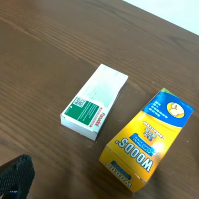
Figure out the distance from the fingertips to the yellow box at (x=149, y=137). 12.4 cm
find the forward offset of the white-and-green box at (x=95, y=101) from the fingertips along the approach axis 14.8 cm
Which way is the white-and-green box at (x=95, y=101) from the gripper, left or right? left
